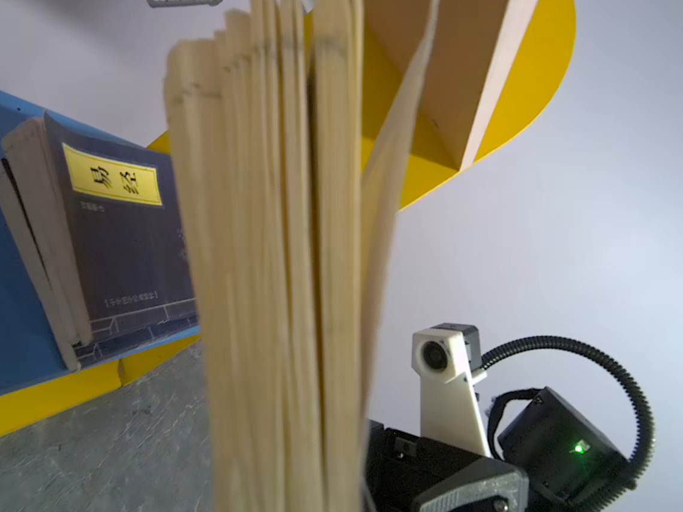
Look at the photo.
<question>How far off is the spot at [183, 478] from whoever took this picture in inches? Round it.</question>
<answer>17</answer>
<question>how far away is the spot at [657, 114] from the camera in this shot
Use inches. Round it.</question>
<answer>26</answer>
<question>Going by depth from the camera, is the spot at [541, 226] the nearer one relative to the spot at [59, 413]? (Y/N)</question>
<answer>N</answer>
<question>Next, the distance between the spot at [541, 226] and the spot at [657, 114]. Use inches. Round it.</question>
<answer>9</answer>
